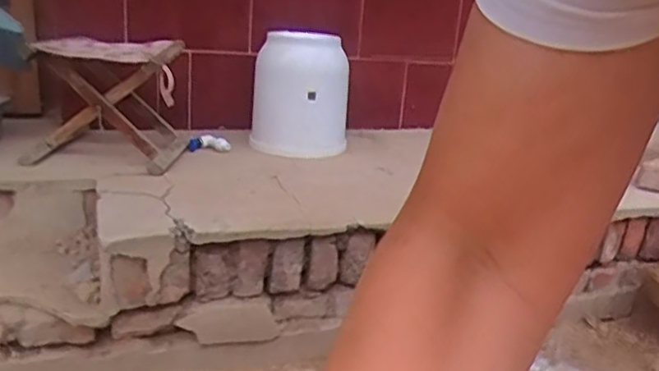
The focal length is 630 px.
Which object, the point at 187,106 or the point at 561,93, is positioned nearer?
the point at 561,93

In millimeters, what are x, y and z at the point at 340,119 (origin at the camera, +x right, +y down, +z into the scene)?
(28, -166, 1565)

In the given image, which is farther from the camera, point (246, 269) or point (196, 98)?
point (196, 98)

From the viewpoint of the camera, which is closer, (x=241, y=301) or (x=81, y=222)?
(x=241, y=301)

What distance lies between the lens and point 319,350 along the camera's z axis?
3.945ft

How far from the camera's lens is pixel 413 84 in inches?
73.63

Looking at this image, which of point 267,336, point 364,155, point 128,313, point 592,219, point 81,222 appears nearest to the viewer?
point 592,219

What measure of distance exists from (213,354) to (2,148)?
27.47 inches

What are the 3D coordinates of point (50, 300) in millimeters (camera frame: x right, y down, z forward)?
(-462, 191, 1037)

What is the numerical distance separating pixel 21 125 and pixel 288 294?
33.62 inches

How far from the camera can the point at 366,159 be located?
1554 millimetres

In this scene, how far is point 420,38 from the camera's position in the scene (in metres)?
1.88

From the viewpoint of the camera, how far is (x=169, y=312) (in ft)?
3.47

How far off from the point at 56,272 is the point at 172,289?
23.8cm

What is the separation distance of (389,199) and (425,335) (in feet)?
3.93

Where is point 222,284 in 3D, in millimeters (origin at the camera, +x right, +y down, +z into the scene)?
(-185, 171, 1078)

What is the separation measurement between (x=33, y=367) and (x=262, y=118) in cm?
69.4

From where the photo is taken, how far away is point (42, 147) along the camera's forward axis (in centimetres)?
135.3

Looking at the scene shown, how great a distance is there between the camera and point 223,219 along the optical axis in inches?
41.80

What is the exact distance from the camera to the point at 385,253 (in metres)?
0.29

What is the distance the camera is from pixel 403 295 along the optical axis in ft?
0.89

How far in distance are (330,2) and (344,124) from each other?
32.5 cm

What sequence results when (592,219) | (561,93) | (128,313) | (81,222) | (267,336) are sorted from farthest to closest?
(81,222) > (267,336) > (128,313) > (592,219) > (561,93)
